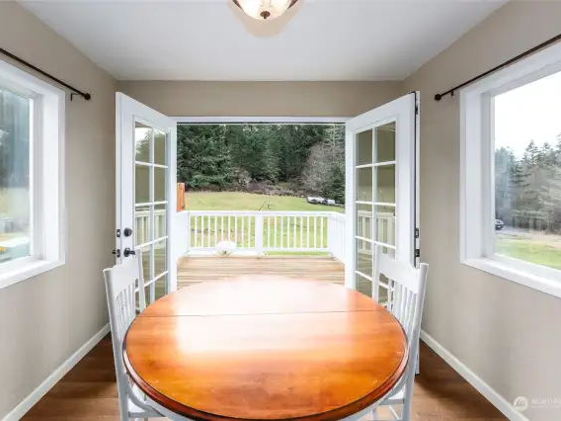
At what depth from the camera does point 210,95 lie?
3197 mm

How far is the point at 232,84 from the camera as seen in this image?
320 cm

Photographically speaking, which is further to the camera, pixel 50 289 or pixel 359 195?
pixel 359 195

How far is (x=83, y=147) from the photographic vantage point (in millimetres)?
2582

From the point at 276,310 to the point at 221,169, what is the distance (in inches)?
288

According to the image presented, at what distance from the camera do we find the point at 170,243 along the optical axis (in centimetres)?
318

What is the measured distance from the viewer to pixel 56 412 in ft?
6.42

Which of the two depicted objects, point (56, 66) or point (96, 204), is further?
point (96, 204)

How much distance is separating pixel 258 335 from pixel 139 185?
1874 mm

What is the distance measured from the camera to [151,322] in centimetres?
136

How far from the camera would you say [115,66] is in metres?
2.84

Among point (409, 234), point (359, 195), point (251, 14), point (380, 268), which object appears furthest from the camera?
point (359, 195)

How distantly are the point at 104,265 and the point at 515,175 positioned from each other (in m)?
3.17

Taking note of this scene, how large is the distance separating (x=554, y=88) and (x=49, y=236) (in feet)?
10.4

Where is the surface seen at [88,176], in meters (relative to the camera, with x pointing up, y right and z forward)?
(0.27, -1.52, 2.67)

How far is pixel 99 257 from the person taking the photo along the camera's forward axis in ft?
9.39

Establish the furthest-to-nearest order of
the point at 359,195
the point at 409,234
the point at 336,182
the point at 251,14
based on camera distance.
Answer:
the point at 336,182, the point at 359,195, the point at 409,234, the point at 251,14

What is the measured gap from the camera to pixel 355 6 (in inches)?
77.9

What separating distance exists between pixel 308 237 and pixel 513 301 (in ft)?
14.7

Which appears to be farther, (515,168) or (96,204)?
(96,204)

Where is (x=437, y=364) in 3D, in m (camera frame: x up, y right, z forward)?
(-1.13, 1.15, 2.56)

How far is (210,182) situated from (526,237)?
23.7ft

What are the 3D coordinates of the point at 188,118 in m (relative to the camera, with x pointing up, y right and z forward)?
(0.87, -0.88, 3.22)
